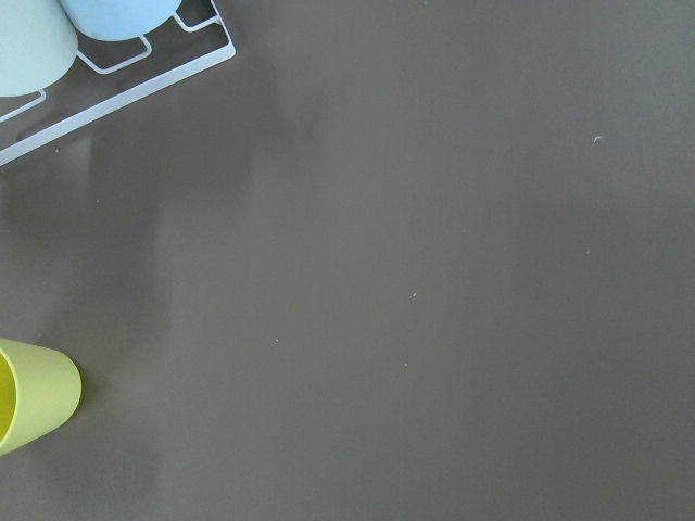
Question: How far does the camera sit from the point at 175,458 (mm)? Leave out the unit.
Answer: 339

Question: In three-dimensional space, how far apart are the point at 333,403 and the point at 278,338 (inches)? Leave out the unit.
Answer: 2.3

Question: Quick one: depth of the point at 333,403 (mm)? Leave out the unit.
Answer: 342

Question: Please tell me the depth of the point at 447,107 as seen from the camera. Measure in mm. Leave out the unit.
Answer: 374

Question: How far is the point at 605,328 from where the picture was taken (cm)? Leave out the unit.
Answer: 34.4

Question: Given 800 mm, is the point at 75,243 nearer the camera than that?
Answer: Yep

